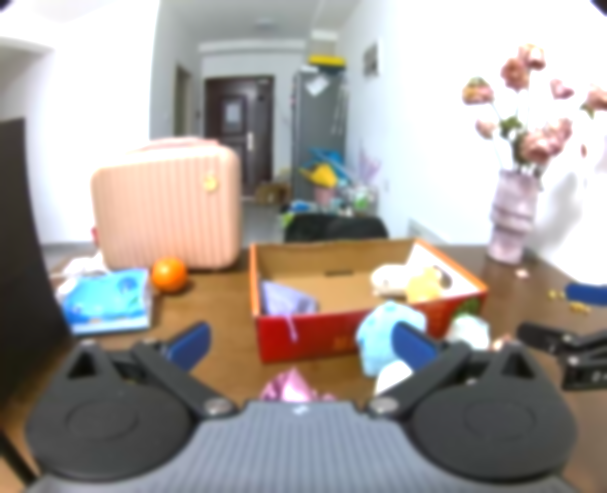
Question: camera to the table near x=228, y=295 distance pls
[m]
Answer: 0.463

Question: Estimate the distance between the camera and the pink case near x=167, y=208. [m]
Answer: 0.467

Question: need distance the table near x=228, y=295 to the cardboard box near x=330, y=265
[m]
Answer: 0.198

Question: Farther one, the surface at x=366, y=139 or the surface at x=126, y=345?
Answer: surface at x=366, y=139

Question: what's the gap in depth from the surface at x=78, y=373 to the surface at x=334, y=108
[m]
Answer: 2.694

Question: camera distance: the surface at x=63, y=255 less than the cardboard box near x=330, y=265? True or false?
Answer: false

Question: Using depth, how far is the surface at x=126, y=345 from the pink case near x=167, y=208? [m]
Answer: 0.253

